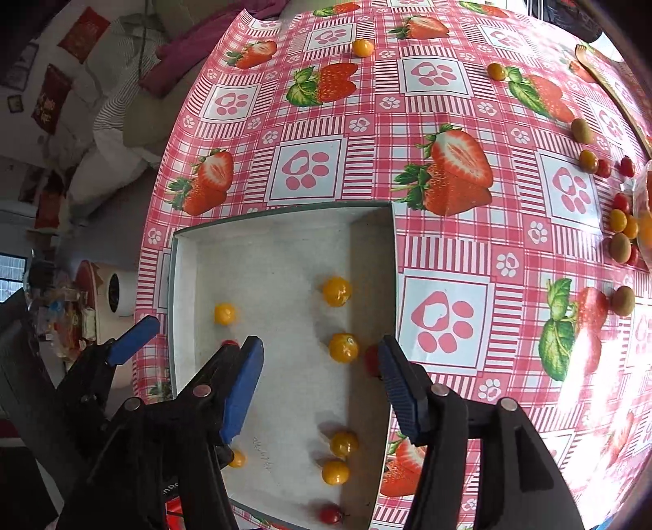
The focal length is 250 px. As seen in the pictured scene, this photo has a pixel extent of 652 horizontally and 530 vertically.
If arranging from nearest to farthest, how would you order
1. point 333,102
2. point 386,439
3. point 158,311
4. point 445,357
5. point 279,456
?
point 386,439, point 445,357, point 279,456, point 333,102, point 158,311

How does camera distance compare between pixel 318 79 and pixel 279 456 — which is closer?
pixel 279 456

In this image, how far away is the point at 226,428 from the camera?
63mm

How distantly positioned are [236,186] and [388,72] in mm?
212

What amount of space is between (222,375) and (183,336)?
0.186 metres

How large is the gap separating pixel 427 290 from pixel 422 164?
103mm

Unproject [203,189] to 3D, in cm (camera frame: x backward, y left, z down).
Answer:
(-25.9, 13.7, -10.4)

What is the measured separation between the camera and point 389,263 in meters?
0.179

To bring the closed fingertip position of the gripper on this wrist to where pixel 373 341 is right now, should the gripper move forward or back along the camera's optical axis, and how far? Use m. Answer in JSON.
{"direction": "forward", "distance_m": 0.049}

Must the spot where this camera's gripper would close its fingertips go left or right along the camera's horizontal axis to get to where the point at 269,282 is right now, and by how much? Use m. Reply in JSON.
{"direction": "left", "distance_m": 0.044}

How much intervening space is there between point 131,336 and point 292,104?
285 millimetres

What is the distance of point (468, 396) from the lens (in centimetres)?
14.9

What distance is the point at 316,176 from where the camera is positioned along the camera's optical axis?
21.4cm

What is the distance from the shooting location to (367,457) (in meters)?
0.166

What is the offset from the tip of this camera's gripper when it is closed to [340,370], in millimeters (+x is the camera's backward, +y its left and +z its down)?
(-55, -15, 35)

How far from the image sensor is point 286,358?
201mm

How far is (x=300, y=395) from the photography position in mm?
193

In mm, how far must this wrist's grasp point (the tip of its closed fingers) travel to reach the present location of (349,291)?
66

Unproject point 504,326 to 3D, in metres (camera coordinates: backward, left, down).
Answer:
(-0.145, -0.136, 0.035)

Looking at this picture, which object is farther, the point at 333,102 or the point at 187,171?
the point at 187,171

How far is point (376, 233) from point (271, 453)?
0.222m

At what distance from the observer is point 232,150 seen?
0.259m

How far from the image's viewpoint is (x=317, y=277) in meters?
0.199

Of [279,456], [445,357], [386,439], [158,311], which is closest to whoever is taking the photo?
[386,439]

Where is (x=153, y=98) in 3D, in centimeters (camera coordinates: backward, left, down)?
(-59.3, 62.1, -67.1)

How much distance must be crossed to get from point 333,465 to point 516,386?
0.160 m

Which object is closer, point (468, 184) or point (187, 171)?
point (468, 184)
